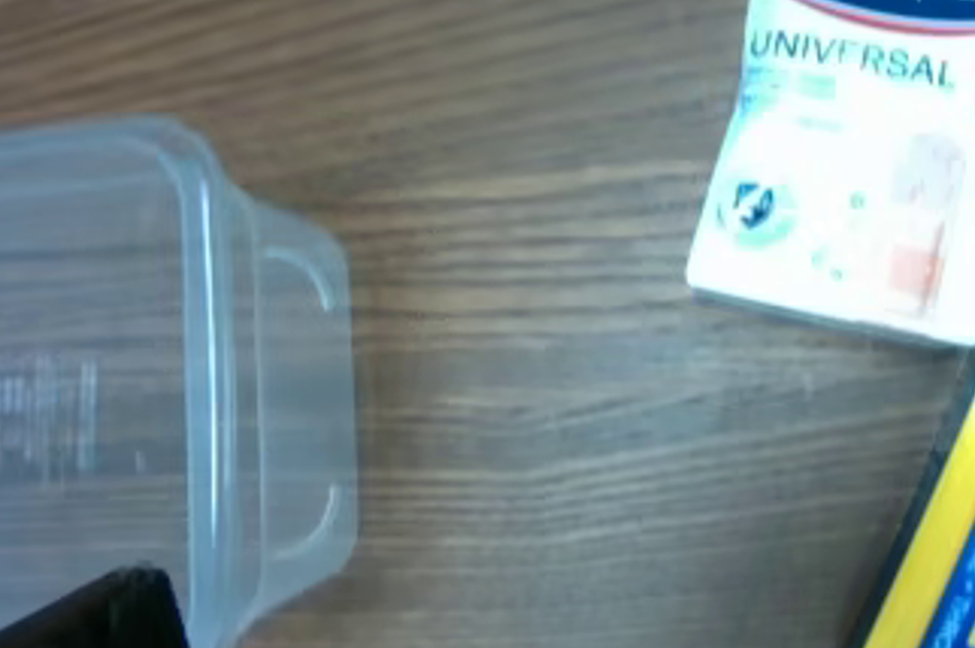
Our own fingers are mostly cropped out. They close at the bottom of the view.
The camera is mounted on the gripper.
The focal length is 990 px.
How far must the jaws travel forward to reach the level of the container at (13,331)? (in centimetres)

21.8 cm.

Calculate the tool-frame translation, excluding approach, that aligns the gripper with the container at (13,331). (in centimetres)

Left by 21.2 cm / down by 8.7 cm.

